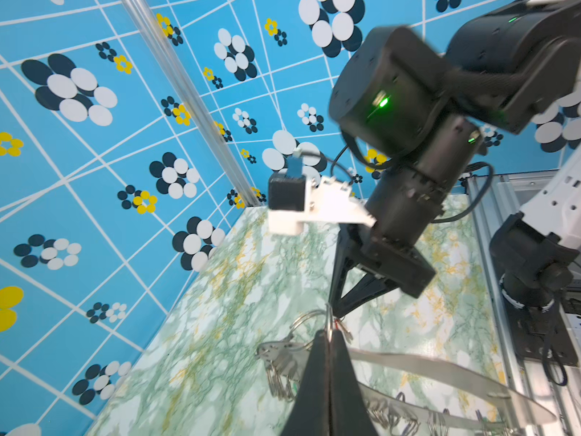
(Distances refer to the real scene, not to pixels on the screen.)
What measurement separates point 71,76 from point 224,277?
1.678 ft

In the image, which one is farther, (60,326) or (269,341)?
(60,326)

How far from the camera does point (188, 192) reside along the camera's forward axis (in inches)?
29.69

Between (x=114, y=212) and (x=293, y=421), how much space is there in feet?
2.230

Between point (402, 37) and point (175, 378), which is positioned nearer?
point (402, 37)

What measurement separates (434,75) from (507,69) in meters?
0.042

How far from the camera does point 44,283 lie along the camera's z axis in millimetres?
532

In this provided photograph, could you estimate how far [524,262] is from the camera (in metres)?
0.285

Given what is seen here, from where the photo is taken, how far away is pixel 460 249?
456 mm

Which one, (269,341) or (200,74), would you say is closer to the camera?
(269,341)

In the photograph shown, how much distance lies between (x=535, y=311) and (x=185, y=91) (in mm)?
889

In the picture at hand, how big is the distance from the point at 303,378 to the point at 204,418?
1.643ft

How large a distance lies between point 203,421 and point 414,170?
514 millimetres

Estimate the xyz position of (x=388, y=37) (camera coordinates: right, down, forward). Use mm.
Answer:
(58, -101, 132)

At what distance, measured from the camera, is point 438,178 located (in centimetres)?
16.7

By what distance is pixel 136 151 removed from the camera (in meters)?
0.640

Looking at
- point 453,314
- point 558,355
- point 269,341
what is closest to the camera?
point 558,355

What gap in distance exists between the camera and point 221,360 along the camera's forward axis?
1.727 ft

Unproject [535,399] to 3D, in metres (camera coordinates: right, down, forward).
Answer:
(0.316, 0.221, 0.283)

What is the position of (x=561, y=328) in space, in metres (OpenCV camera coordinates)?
(0.387, 0.150, 0.302)

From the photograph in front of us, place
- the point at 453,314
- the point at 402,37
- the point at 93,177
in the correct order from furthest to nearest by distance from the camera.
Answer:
the point at 93,177
the point at 453,314
the point at 402,37

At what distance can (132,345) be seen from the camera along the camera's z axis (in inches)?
25.56

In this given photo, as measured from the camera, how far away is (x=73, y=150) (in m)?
0.553
